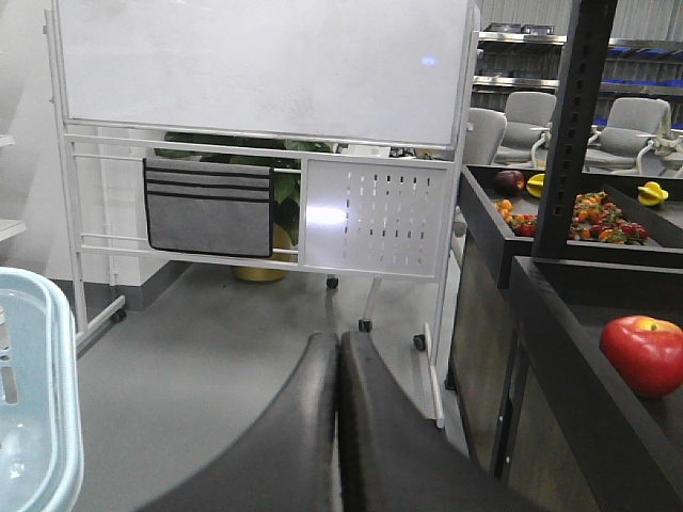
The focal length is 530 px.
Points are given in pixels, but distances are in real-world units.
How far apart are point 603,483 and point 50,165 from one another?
2.115 m

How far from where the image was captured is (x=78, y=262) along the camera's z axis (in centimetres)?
178.0

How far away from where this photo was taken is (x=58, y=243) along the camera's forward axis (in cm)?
215.5

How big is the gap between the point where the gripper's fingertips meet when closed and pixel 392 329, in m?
2.072

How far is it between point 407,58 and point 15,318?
1.301 metres

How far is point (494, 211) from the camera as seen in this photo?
115.0 cm

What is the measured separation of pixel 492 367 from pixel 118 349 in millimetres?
1336

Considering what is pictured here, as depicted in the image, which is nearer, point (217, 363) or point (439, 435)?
point (439, 435)

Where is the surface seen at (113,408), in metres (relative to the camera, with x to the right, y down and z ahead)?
(-0.671, 0.503, 1.590)

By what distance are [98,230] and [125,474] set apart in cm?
105.3

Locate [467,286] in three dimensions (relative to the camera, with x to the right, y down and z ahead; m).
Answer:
(0.378, 0.137, 1.545)

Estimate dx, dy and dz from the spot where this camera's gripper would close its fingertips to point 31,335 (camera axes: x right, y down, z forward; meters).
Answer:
(-0.204, 0.034, 0.235)

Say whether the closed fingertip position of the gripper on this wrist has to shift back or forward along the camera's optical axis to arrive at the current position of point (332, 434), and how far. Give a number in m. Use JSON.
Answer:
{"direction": "back", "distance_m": 0.038}

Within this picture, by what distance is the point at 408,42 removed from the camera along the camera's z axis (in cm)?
145.0

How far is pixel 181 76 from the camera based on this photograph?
1543 millimetres

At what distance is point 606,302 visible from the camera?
2.875ft

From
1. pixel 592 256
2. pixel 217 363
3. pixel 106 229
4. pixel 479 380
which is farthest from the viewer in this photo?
pixel 106 229

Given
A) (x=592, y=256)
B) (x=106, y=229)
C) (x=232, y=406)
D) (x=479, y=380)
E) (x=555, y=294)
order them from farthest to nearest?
(x=106, y=229)
(x=232, y=406)
(x=479, y=380)
(x=592, y=256)
(x=555, y=294)

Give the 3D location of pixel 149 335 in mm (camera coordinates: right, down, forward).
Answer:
(-715, 364, 2016)

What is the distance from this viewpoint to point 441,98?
148.5 centimetres

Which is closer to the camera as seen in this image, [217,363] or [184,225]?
[184,225]

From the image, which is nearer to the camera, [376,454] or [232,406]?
[376,454]

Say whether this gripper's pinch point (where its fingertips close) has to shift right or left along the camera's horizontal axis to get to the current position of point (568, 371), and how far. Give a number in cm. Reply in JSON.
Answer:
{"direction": "right", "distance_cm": 27.4}

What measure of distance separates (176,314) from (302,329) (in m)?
0.531

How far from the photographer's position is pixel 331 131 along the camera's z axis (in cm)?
154.7

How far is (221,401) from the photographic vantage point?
5.400 ft

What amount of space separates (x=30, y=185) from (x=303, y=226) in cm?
118.8
